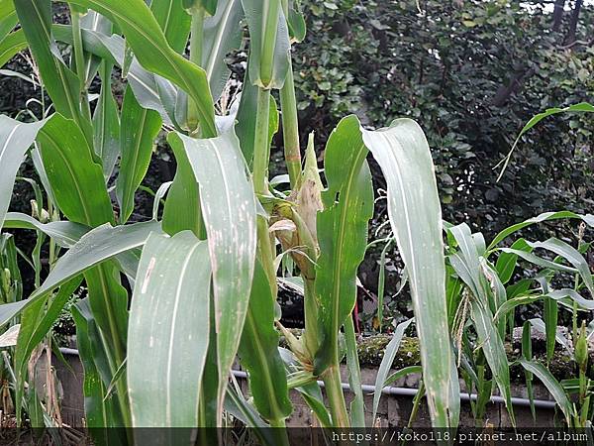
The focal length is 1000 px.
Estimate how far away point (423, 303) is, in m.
1.337
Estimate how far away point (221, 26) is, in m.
1.927
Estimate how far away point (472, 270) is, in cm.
210.5
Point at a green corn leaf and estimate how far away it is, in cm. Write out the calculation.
Position in the image: (421, 256)
Opposite edges: (397, 119), (450, 425)
Size in the image = √((450 - 397)² + (425 - 119)²) = 311 px
Real size ≈ 43.6 cm
Distance = focal length × real size / size in the image = 1000 × 43.6 / 311 = 140.2 cm
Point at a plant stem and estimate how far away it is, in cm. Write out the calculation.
Position in the image: (195, 58)
Opposite edges: (192, 130), (198, 7)
Size in the image = √((198 - 192)² + (130 - 7)²) = 123 px
Real size ≈ 22.1 cm
Distance = focal length × real size / size in the image = 1000 × 22.1 / 123 = 179.7 cm
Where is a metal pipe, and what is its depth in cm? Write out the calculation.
Position in the image: (412, 391)
Opposite edges: (63, 352), (554, 403)
Size in the image = √((554 - 63)² + (403 - 352)²) = 494 px
Real size ≈ 160.4 cm
Distance = focal length × real size / size in the image = 1000 × 160.4 / 494 = 324.7 cm
